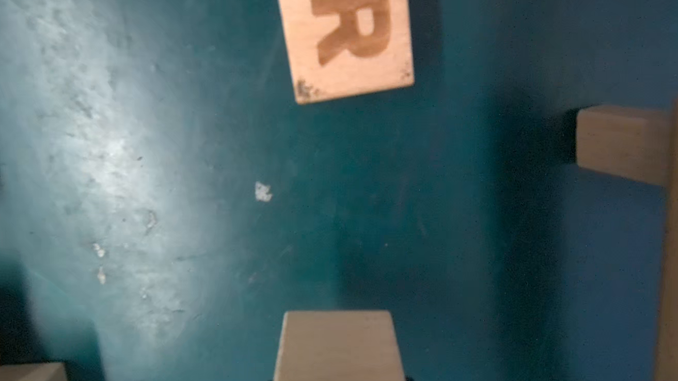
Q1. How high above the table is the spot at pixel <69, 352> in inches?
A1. 0.0

